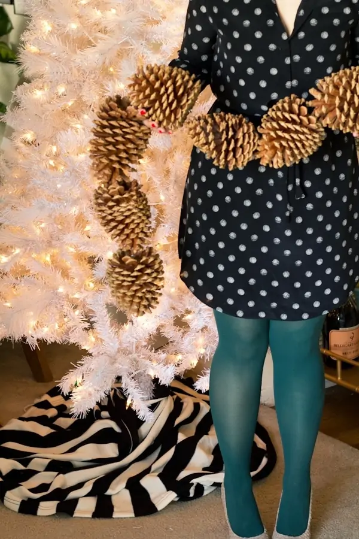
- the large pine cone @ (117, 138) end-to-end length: 0.18 m.
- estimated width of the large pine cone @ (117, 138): 0.12 m.
